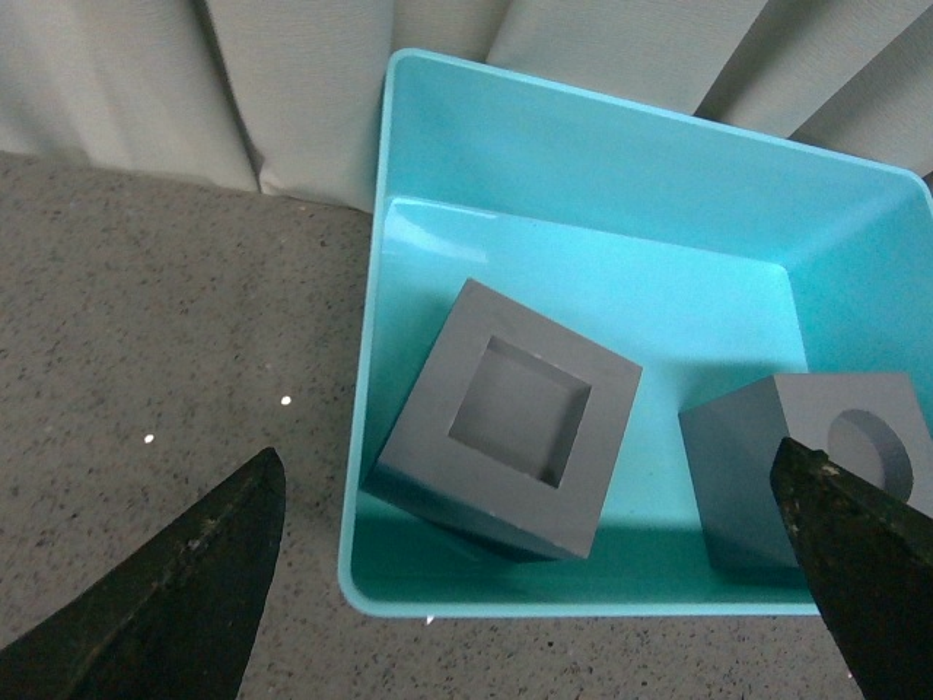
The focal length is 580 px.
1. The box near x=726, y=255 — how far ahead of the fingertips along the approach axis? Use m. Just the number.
0.315
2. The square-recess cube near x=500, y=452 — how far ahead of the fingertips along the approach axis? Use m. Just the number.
0.106
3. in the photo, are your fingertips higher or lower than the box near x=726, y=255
lower
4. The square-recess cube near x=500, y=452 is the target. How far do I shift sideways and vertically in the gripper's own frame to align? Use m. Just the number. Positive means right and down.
[0.004, 0.084]
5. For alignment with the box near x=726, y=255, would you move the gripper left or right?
right
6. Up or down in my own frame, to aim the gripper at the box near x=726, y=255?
down
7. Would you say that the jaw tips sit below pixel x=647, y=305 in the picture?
yes
